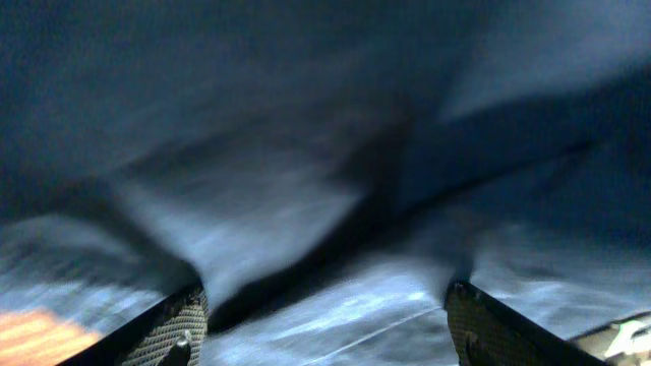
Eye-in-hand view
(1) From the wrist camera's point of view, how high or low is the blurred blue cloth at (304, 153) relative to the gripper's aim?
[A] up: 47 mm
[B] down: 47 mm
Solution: A
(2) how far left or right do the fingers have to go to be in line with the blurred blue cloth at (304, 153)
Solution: left: 4 mm
